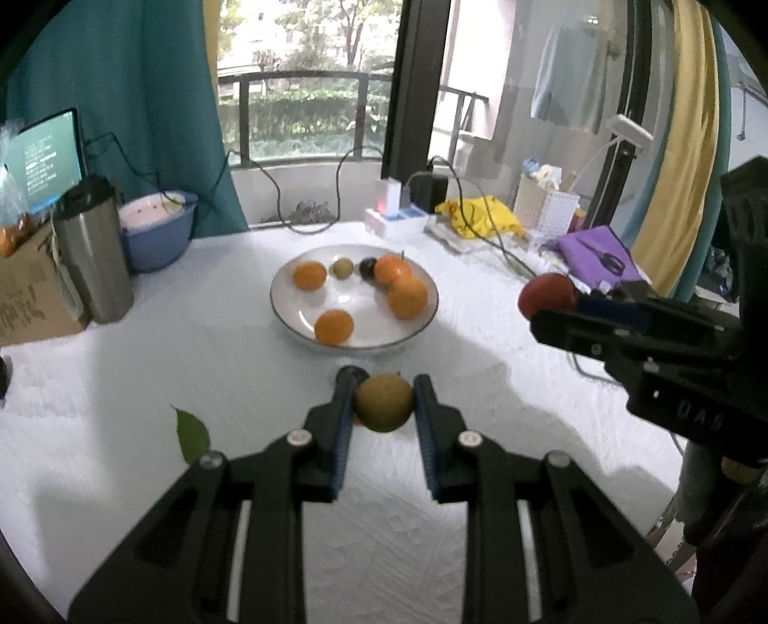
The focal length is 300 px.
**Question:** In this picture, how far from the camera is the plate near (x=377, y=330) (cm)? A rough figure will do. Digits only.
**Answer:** 29

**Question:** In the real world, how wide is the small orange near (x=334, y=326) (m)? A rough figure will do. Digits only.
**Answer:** 0.04

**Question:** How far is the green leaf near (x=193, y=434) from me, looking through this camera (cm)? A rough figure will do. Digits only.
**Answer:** 18

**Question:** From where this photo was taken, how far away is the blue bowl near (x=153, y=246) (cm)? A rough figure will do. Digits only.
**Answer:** 29

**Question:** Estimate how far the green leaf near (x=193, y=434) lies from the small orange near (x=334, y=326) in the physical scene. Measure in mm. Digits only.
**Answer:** 155

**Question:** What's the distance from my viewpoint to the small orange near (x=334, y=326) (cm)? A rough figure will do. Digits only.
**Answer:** 26

